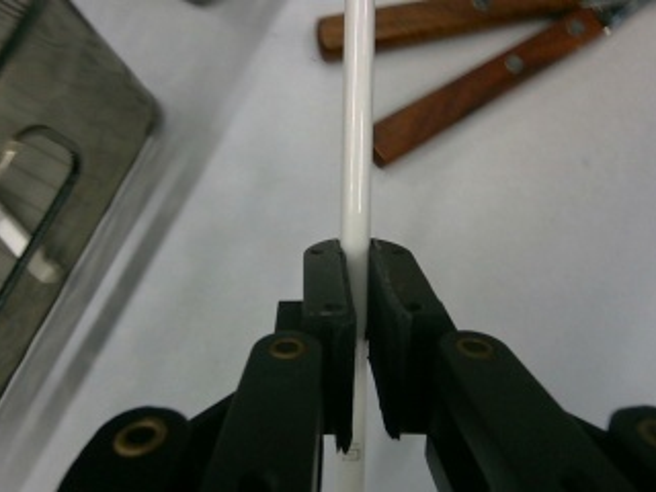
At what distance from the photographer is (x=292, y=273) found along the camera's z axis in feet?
0.550

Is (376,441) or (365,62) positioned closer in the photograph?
(365,62)

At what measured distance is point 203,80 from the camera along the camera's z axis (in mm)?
176

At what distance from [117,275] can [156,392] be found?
47mm

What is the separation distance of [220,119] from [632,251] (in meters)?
0.164

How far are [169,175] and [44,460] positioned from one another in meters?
0.116

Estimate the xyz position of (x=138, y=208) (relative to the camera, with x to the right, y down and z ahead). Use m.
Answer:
(-0.074, -0.015, 0.171)

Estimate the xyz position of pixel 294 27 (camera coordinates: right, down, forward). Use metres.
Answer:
(-0.014, -0.087, 0.177)

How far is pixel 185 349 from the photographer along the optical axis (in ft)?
0.542

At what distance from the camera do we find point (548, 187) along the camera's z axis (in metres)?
0.169

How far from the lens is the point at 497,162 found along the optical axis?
17.1 cm

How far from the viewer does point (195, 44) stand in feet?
0.583

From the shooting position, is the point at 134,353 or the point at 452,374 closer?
the point at 452,374

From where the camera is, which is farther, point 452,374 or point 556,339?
point 556,339

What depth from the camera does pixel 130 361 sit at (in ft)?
0.542

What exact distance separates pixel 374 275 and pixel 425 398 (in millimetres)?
25

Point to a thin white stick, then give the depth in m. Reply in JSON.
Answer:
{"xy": [355, 124], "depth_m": 0.086}

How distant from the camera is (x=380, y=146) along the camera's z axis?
0.162 meters
